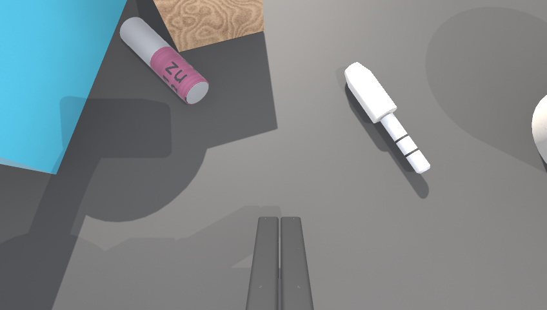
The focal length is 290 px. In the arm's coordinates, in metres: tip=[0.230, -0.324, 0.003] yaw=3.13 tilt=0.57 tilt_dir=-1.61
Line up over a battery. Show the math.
Battery: at (164, 61)
Going straight down, the gripper lands at: (279, 229)
Offset right in the picture ≈ -0.053 m
Offset up in the picture ≈ 0.073 m
Picture right, in the arm's axes = (cos(yaw), sin(yaw)) = (cos(3.13), sin(3.13)) = (-1.000, 0.012)
Picture up, in the arm's axes = (-sin(yaw), cos(yaw)) = (-0.012, -1.000)
Move = offset right × picture right + offset up × picture up = -0.053 × (-1.000, 0.012) + 0.073 × (-0.012, -1.000) = (0.052, -0.074) m
Target = tip + move = (0.230, -0.324) + (0.052, -0.074) = (0.282, -0.398) m
Distance to move = √(0.052² + (-0.074)²) = 0.090 m
Already lined up (within 0.02 m)? 0.090 ≥ 0.02, so no
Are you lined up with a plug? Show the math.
Plug: at (383, 112)
Going straight down, the gripper lands at: (279, 229)
Offset right in the picture ≈ 0.046 m
Offset up in the picture ≈ 0.050 m
Picture right, in the arm's axes = (cos(yaw), sin(yaw)) = (cos(3.13), sin(3.13)) = (-1.000, 0.012)
Picture up, in the arm's axes = (-sin(yaw), cos(yaw)) = (-0.012, -1.000)
Move = offset right × picture right + offset up × picture up = 0.046 × (-1.000, 0.012) + 0.050 × (-0.012, -1.000) = (-0.047, -0.049) m
Target = tip + move = (0.230, -0.324) + (-0.047, -0.049) = (0.183, -0.373) m
Distance to move = √((-0.047)² + (-0.049)²) = 0.068 m
Lined up (within 0.02 m)? 0.068 ≥ 0.02, so no
